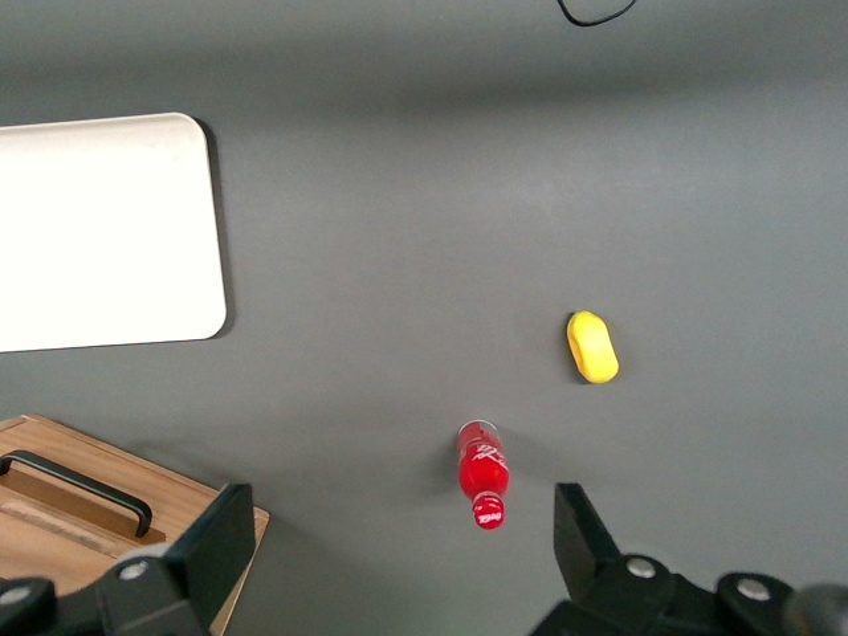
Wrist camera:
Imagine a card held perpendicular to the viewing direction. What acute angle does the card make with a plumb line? 83 degrees
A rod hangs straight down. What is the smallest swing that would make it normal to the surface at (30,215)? 0 degrees
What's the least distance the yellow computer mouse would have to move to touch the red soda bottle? 12 cm
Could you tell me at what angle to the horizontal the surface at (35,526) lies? 81 degrees
